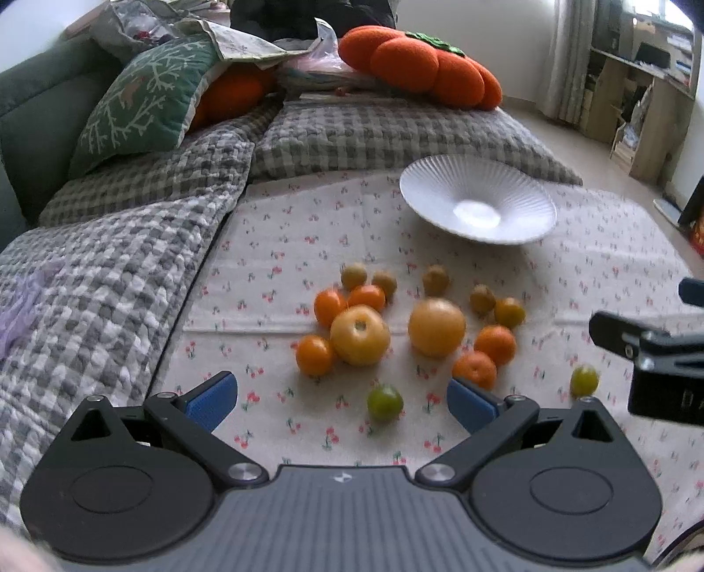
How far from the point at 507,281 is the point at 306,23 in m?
1.17

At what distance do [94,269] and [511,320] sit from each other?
453 millimetres

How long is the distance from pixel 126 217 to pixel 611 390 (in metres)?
0.62

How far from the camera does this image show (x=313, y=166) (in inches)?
19.75

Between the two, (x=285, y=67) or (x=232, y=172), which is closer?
(x=232, y=172)

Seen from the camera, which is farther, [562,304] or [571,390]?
[562,304]

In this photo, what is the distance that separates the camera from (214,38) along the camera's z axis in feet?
1.51

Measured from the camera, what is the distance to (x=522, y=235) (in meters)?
0.34

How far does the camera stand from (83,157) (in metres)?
0.48

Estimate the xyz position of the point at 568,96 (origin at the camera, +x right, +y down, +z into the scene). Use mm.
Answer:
(1625, -1471, 1577)

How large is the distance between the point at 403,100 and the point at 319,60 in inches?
9.80

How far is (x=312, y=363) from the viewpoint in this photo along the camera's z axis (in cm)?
26.8

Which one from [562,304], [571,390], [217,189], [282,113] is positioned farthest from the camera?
[282,113]

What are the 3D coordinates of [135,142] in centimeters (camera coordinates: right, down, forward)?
(-36.4, -27.9, 44.3)

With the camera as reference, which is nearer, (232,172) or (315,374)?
(315,374)

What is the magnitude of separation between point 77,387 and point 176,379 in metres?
0.10

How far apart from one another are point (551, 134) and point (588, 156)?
1.005ft

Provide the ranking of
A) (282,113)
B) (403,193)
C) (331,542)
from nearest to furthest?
(331,542)
(403,193)
(282,113)

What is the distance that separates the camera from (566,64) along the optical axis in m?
1.42

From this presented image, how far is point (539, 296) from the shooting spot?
0.32 meters

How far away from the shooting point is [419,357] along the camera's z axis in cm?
28.7

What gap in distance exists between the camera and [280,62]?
59.7cm

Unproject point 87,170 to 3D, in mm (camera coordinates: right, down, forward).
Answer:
(-561, -288, 516)
